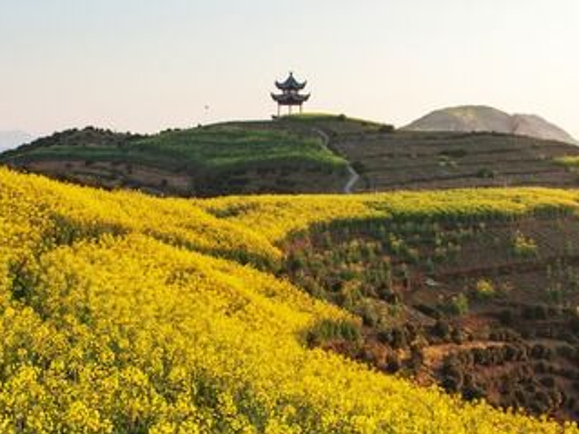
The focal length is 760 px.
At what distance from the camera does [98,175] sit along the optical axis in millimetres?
67017

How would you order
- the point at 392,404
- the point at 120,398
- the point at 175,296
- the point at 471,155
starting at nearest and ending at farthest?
the point at 120,398
the point at 392,404
the point at 175,296
the point at 471,155

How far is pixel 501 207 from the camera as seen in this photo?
158 feet

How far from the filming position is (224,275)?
1039 inches

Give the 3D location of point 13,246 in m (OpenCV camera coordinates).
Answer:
(-7.93, 0.81, 21.23)

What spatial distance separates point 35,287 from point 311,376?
22.5ft

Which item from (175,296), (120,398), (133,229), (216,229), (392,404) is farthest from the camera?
(216,229)

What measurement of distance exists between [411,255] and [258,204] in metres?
11.8

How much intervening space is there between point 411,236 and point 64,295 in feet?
93.2

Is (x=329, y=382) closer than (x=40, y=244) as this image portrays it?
Yes

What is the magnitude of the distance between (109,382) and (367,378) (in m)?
10.7

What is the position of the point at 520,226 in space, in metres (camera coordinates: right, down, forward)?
(13.40, 0.66, 46.41)

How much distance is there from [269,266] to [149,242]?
7.99 m

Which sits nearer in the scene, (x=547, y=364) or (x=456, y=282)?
(x=547, y=364)

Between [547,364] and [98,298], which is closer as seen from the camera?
[98,298]

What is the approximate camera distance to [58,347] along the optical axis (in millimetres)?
12155

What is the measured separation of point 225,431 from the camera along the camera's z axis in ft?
32.5

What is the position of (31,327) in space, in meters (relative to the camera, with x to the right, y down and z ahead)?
(-4.42, 1.88, 12.55)

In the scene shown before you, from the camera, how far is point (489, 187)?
63176 mm

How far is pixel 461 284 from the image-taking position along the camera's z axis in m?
37.5

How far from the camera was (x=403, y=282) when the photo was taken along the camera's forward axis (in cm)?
3624

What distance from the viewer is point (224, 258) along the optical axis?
3155cm

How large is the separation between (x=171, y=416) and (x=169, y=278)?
46.3ft
